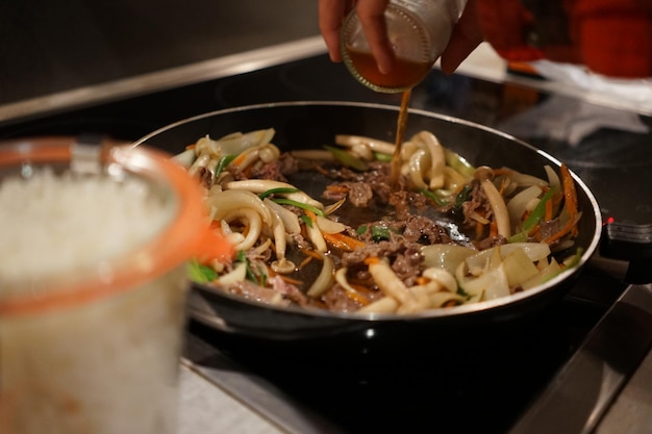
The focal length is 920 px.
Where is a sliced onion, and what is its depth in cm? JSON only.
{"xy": [323, 277], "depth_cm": 56.7}
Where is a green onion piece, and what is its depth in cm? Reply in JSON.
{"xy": [532, 219], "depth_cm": 63.1}
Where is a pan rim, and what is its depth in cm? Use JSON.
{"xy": [429, 312], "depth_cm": 45.9}
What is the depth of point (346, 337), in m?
0.466
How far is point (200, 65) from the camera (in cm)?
91.6
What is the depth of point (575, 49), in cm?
47.7
